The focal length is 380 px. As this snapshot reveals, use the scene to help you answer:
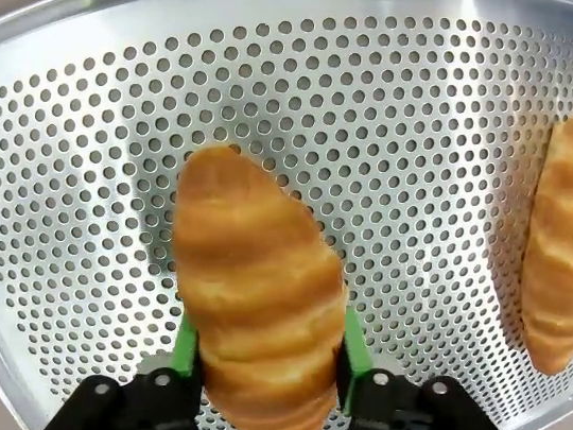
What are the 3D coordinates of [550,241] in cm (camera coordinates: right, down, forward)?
(12.0, 1.2, 14.5)

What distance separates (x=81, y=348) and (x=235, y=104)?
0.130 metres

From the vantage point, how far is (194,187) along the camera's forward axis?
0.117m

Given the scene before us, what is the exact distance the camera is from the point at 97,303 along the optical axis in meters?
0.149

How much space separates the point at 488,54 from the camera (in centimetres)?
13.9

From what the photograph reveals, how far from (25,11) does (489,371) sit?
0.292 metres

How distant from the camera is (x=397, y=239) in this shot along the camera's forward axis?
0.522ft

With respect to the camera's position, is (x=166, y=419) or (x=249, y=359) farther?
(x=249, y=359)

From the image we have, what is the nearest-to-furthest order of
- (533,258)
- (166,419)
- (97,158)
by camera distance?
1. (166,419)
2. (97,158)
3. (533,258)

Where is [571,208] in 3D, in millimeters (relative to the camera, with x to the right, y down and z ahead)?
(124, -3, 135)

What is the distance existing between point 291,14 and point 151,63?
0.053 m

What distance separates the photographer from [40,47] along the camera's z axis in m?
0.113

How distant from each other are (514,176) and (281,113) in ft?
0.370

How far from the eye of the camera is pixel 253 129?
0.136 metres

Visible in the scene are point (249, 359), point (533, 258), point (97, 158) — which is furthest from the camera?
point (533, 258)

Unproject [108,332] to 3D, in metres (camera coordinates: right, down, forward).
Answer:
(-0.079, 0.053, 0.154)

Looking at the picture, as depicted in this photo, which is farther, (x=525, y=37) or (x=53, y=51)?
(x=525, y=37)

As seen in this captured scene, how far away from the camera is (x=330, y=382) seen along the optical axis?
0.401ft

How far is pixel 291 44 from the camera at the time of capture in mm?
128

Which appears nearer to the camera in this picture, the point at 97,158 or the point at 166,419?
the point at 166,419

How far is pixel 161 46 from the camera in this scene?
0.122 m

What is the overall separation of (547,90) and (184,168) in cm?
16.7

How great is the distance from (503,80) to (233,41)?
0.377 ft
